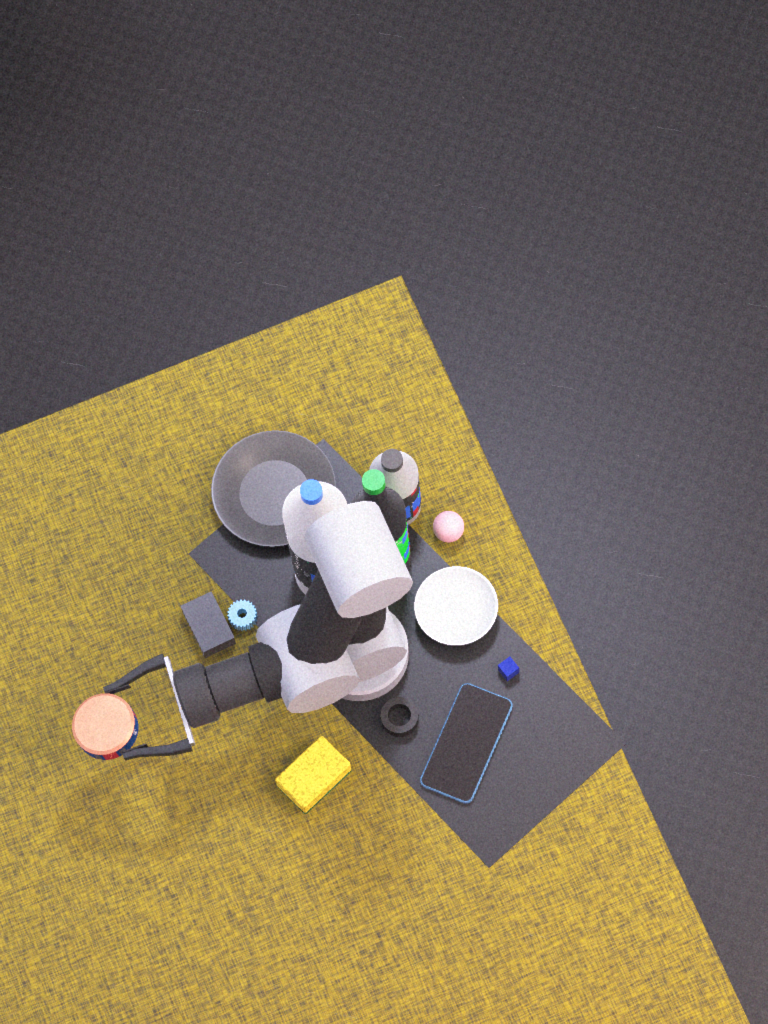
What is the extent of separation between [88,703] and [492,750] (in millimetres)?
556

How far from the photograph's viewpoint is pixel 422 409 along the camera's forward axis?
4.39m

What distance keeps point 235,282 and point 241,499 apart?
2.994 feet

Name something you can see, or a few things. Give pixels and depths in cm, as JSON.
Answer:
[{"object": "gear", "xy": [244, 621], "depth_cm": 426.2}, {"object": "ball", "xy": [448, 526], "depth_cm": 427.5}]

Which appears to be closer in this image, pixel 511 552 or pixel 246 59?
pixel 511 552

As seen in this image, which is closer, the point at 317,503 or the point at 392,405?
the point at 317,503

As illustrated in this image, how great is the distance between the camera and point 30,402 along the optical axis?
5.11m

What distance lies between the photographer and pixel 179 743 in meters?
4.07

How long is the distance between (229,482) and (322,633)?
434mm

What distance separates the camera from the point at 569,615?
493.4 centimetres

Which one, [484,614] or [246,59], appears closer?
[484,614]

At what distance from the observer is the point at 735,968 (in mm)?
4712

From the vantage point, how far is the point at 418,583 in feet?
14.08

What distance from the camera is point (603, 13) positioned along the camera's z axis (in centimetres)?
533.4

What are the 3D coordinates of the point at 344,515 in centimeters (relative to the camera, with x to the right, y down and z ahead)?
(-5.0, 0.4, 389.2)

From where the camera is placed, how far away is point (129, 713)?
4084 mm

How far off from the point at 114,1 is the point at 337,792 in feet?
5.92

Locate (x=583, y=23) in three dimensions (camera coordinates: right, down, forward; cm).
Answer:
(34.7, -84.9, 532.8)
